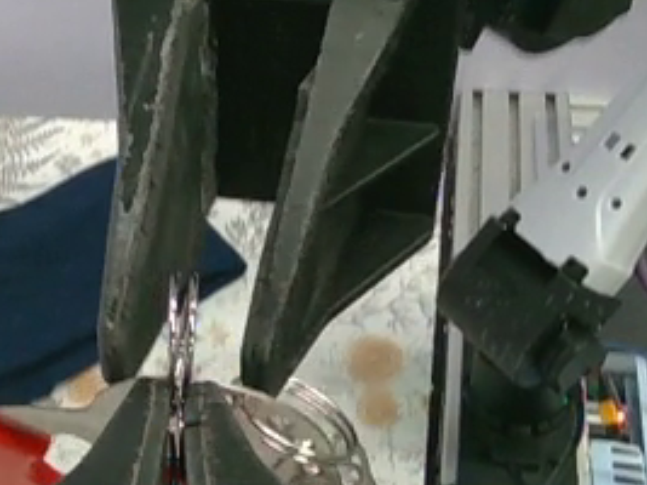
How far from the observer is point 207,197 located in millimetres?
207

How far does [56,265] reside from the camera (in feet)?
2.284

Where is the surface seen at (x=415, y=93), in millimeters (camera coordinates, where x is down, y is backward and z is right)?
(-30, -200, 18)

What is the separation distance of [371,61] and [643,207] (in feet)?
1.207

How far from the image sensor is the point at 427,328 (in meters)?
0.682

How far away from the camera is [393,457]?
61.4 centimetres

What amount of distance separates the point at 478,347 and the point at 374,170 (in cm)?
37.6

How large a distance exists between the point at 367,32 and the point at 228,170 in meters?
0.066

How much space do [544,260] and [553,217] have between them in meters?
0.024

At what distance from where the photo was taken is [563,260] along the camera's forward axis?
0.517 m

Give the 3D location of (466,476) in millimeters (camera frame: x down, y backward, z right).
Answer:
(145, -594, 86)

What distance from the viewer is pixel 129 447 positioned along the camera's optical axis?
0.355 feet

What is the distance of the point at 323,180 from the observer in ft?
0.540

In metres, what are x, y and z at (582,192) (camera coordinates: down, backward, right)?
(-0.026, -0.521, 0.134)

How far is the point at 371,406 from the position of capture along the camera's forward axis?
0.640m

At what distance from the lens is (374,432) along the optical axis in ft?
2.051
